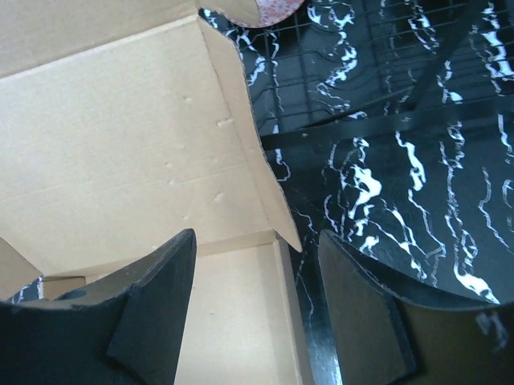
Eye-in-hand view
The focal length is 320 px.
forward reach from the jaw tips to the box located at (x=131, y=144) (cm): 10.0
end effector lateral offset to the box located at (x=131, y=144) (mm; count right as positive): -95
